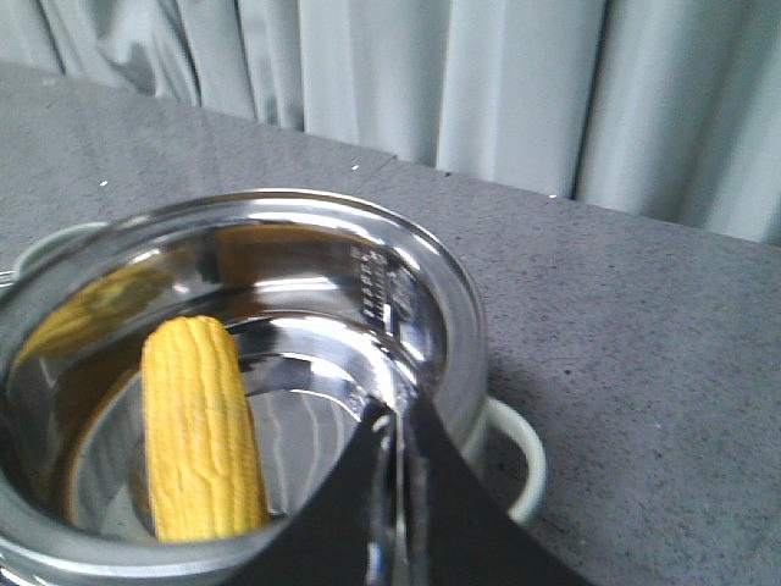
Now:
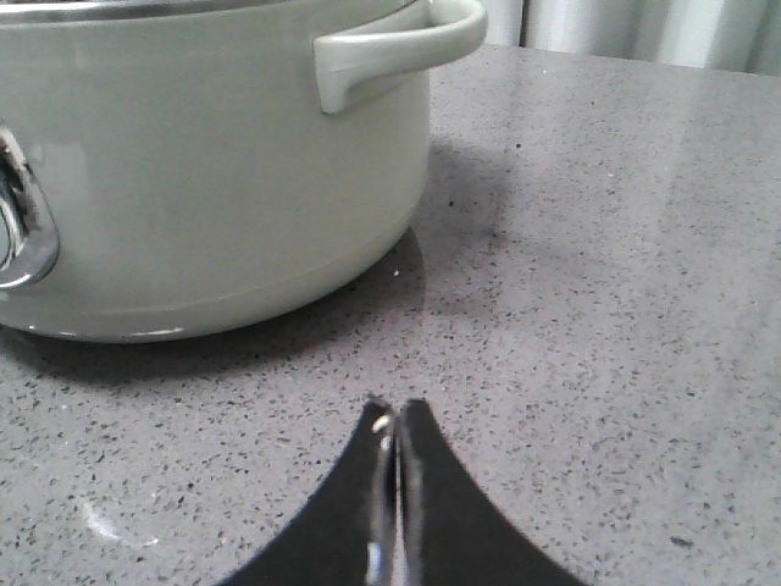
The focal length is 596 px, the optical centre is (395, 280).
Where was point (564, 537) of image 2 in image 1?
out of view
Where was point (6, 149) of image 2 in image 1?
out of view
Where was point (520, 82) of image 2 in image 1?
[570, 265]
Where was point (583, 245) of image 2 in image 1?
[632, 552]
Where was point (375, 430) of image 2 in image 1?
on the gripper
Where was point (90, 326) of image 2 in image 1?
out of view
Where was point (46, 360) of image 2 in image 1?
out of view
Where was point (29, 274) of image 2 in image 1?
out of view
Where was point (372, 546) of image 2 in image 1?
on the gripper
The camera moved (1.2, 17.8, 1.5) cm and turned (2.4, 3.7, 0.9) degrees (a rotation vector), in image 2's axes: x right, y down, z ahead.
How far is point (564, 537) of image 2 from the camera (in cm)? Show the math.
Match in image 1: out of view, so can't triangulate
Depth by eye ≈ 18.4 cm
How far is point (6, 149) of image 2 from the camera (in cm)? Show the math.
Match in image 1: out of view, so can't triangulate
Depth by eye ≈ 17.9 cm
